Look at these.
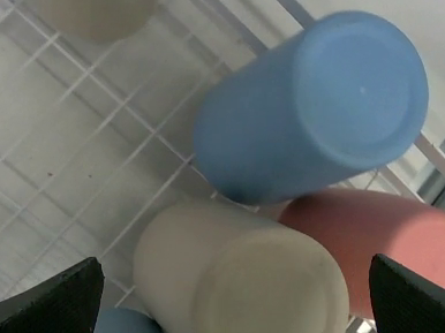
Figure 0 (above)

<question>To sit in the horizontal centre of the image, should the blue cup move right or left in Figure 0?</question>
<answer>left</answer>
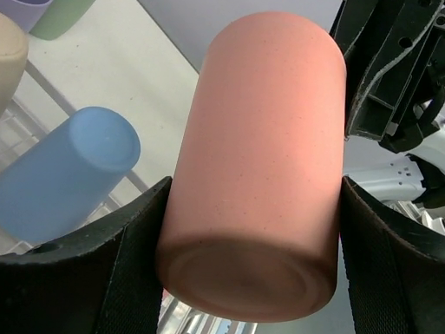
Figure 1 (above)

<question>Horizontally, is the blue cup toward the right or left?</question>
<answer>left</answer>
